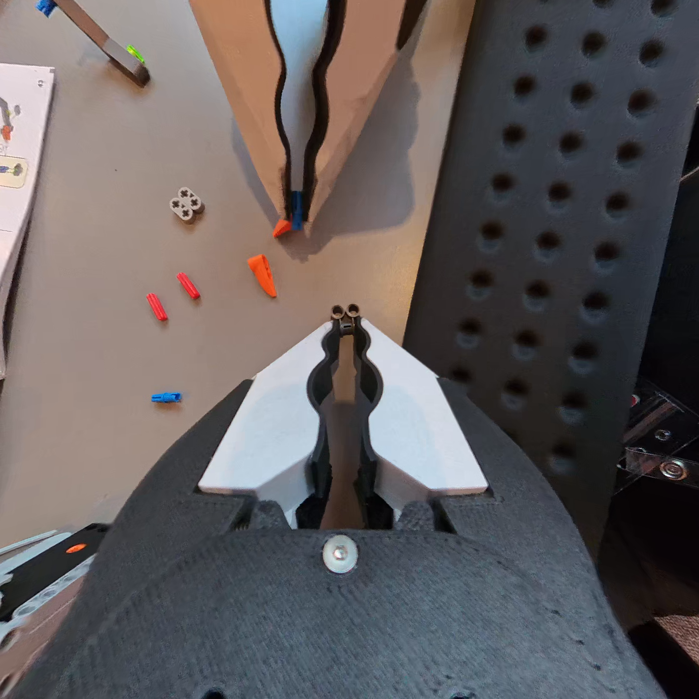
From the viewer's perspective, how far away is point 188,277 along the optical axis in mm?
164

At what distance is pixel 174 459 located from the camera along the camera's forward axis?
0.232 feet

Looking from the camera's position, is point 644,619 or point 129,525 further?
point 644,619

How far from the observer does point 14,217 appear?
17.3cm

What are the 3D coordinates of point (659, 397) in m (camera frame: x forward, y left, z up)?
(0.158, -0.167, -0.026)

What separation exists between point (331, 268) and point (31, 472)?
0.710 ft

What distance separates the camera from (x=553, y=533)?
0.056m

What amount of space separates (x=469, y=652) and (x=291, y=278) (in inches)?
6.00

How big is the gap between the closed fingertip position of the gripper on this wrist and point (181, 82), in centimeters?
16.9

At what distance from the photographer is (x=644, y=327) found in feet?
0.405

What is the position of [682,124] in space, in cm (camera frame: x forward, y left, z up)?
(12.2, -13.8, 9.3)

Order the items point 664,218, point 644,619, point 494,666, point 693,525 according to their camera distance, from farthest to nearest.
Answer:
1. point 644,619
2. point 693,525
3. point 664,218
4. point 494,666

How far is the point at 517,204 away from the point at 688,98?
0.259ft

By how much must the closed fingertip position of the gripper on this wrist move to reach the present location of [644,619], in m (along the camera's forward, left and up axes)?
(0.083, -0.238, -0.231)

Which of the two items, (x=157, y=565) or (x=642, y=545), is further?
(x=642, y=545)

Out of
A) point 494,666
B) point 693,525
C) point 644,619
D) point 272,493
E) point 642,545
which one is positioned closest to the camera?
point 494,666

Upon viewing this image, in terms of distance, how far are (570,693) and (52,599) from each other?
181 mm

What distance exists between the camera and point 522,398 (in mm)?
127

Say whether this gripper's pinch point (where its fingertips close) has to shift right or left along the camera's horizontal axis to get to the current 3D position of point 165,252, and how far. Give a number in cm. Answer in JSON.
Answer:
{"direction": "left", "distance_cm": 10.5}

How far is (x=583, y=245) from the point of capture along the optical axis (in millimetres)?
125

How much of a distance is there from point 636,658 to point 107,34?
1.057 ft

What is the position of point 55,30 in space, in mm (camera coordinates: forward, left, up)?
(176, 177, 192)

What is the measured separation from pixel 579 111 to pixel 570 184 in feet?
0.103

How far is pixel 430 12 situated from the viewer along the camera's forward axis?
15.4cm

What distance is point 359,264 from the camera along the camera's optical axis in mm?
156

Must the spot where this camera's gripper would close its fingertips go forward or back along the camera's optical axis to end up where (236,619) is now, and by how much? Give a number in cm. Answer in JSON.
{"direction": "back", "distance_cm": 11.0}

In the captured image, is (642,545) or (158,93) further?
(642,545)
